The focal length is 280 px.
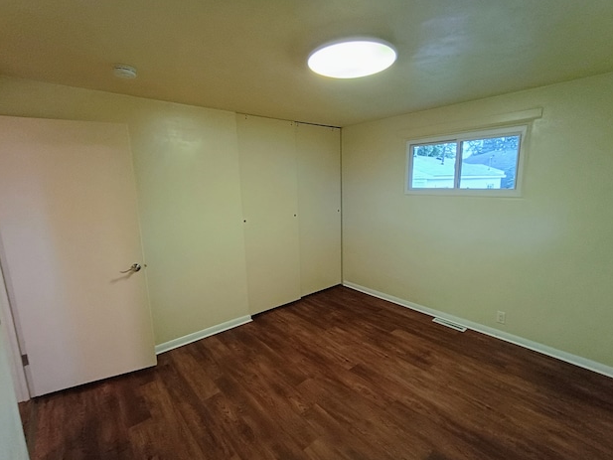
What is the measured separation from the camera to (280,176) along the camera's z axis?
3.57 metres

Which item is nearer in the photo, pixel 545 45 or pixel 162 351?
pixel 545 45

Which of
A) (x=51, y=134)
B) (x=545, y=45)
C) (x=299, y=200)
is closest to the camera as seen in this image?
(x=545, y=45)

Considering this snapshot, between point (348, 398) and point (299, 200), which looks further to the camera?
point (299, 200)

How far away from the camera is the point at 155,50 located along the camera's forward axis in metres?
1.59

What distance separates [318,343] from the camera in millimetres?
2889

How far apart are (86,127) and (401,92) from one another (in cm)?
254

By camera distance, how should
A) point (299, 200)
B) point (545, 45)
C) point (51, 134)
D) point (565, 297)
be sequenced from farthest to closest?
point (299, 200) > point (565, 297) > point (51, 134) > point (545, 45)

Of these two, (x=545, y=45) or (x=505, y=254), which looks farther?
(x=505, y=254)

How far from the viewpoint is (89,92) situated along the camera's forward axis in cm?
226

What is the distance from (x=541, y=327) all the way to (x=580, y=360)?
0.34 metres

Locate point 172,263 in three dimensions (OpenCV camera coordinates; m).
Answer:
(-1.32, 0.33, 2.81)

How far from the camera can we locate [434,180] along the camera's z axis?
326 cm

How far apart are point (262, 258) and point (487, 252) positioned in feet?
8.16

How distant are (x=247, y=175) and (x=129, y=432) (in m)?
2.47

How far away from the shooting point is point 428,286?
3.40 m

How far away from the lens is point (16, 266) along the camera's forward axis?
6.69 ft

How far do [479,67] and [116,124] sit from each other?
106 inches

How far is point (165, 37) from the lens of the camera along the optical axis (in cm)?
145

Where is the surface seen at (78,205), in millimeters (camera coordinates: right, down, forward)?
(-1729, -188, 2169)

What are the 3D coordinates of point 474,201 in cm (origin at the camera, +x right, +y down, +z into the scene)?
(174, -30, 291)

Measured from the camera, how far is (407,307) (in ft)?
11.9

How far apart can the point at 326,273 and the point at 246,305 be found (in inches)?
54.3
